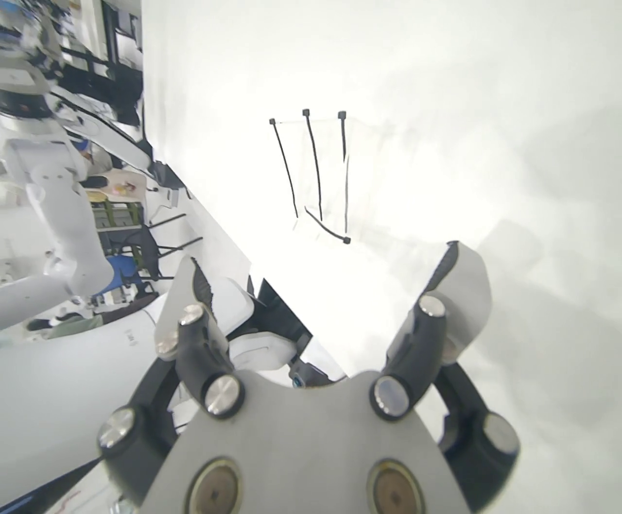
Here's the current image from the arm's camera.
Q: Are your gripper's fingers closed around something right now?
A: No, they're open and empty.
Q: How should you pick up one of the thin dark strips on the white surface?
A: Pinch it gently near its thicker end.
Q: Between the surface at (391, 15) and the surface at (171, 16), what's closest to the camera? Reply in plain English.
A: That would be the surface at (391, 15).
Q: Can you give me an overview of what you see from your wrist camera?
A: My open gripper is above a white surface where a few thin, dark strips are lying. To the left there is a white robot arm, with a cluttered room in the background.
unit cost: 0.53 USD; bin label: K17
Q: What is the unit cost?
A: 0.53 USD
